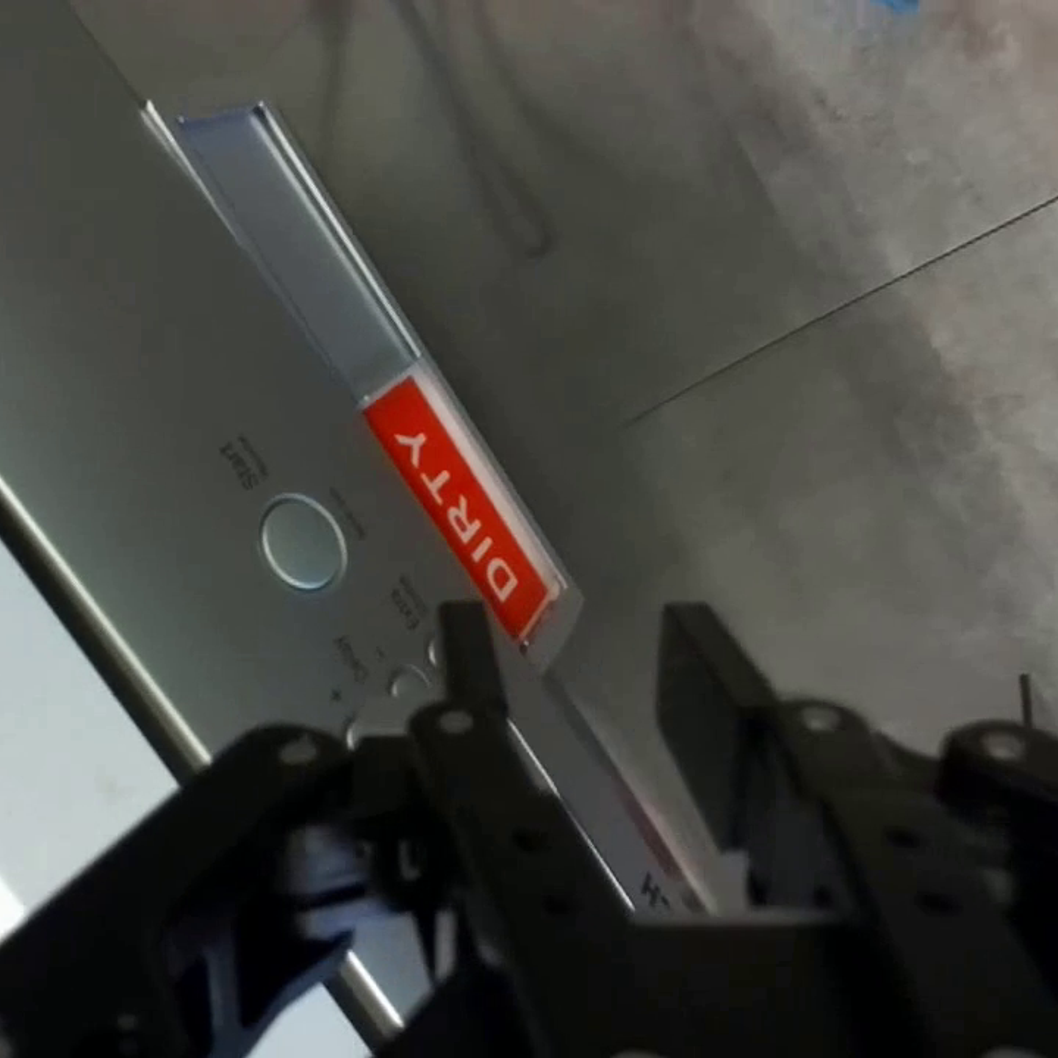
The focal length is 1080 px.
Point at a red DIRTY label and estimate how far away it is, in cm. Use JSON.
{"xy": [460, 507], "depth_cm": 29.4}
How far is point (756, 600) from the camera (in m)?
0.97
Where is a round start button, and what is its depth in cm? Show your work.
Location: (301, 542)
Opposite edges: (302, 495), (302, 591)
Size in pixels = 591 - 495 = 96 px
True size: about 2.2 cm
Distance from the camera = focal length * true size / size in pixels = 1080 * 2.2 / 96 = 24.8 cm
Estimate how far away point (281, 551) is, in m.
0.23
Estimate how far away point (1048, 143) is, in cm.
77.2
